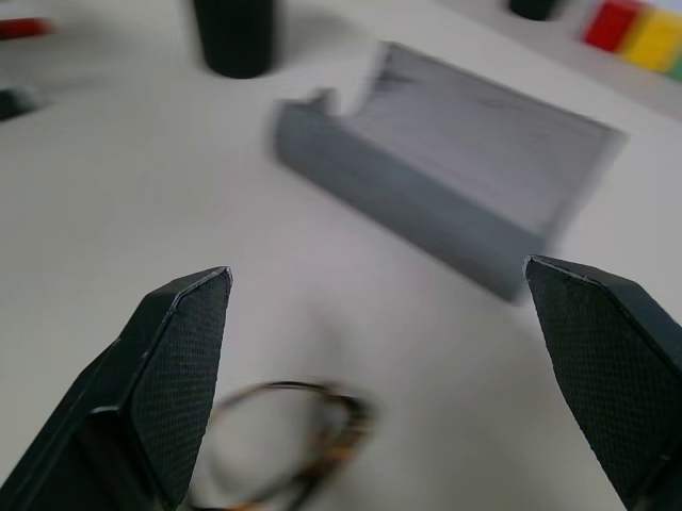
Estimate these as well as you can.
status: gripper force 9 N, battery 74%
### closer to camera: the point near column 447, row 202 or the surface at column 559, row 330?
The surface at column 559, row 330.

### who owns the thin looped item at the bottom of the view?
Can't tell from the photo

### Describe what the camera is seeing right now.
Two dark gripper fingers are over a pale tabletop with a partly rolled grey sheet, a loop of thin dark cable or cord, and some blurry dark and brightly coloured items near the top edge.

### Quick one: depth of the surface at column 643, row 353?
Around 2.5 inches.

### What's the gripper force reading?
9 N

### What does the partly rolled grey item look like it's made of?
Fabric or a similar soft sheet material

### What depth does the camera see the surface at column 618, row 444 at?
Around 2.7 inches.

